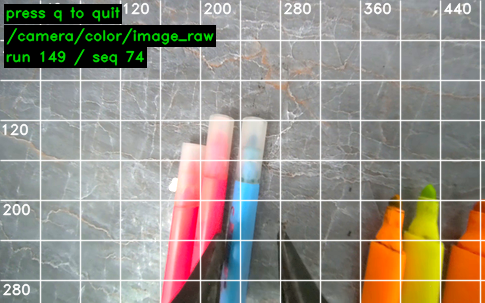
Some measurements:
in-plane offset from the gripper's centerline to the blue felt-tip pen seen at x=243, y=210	Left by 2 mm / up by 13 mm.
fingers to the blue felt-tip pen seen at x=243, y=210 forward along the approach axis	9 mm.
